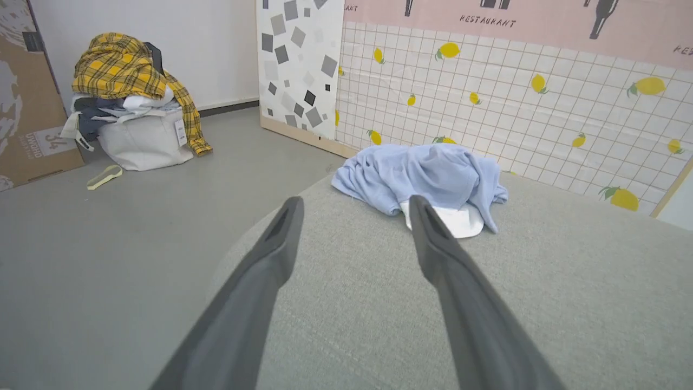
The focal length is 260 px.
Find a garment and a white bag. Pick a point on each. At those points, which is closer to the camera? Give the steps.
Garment: at (427, 176), depth ≈ 36.2 cm
White bag: at (144, 143), depth ≈ 110.8 cm
Comparison: 36.2 < 110.8
Closer: garment
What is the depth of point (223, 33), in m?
1.655
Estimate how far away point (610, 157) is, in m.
0.818
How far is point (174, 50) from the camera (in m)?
1.477
